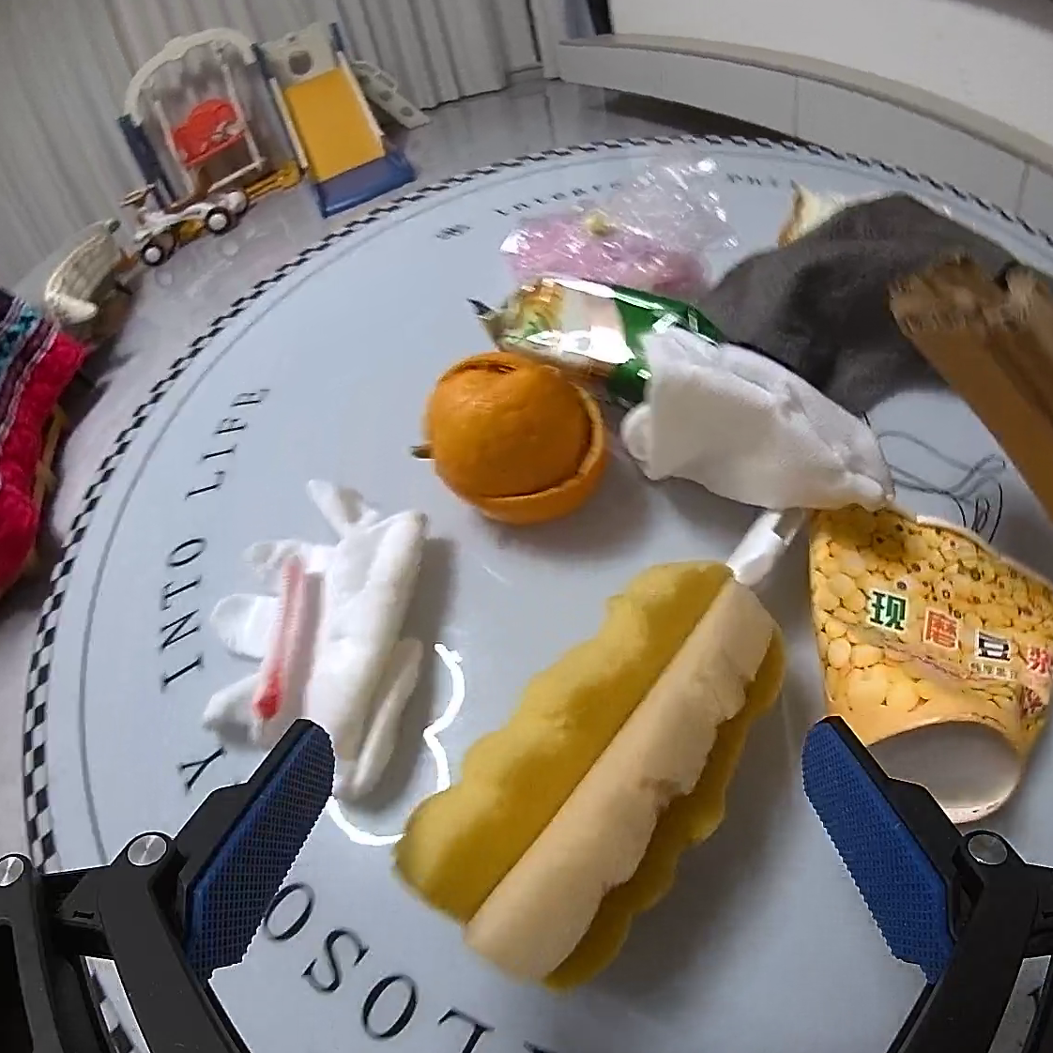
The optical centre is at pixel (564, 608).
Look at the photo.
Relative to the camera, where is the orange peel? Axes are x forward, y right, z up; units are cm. (17.3, -1.8, 4.2)
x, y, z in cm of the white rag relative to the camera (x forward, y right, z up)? (14.1, 4.8, 3.8)
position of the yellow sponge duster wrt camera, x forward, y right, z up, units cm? (11.0, 0.9, -3.6)
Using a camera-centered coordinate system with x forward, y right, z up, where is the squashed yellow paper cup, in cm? (13.7, 10.0, -1.4)
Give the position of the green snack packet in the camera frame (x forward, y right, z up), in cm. (18.6, 0.9, 8.5)
